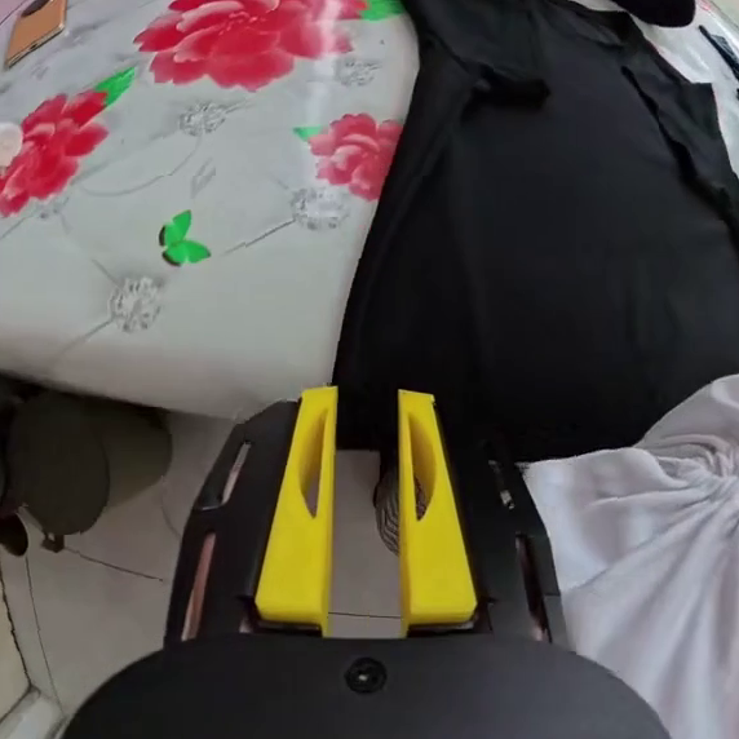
Which object, the spot at column 593, row 355 or the spot at column 79, row 571, has more distance to the camera? Format: JSON
Answer: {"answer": "spot at column 79, row 571"}
Estimate the camera's range to the spot at column 163, row 337. [cm] Format: JSON
Answer: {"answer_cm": 21.4}
Find the depth of the spot at column 150, row 583. [cm] Format: JSON
Answer: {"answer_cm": 101.6}
Could you figure out which of the spot at column 678, row 256 and the spot at column 178, row 218 is farther away? Format: JSON
Answer: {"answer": "spot at column 678, row 256"}
Is the spot at column 603, row 291 more than 50 centimetres from where the picture was taken? Format: JSON
Answer: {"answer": false}
The spot at column 678, row 256 to the spot at column 603, row 291, how far? [cm] Format: JSON
Answer: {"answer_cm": 14.7}
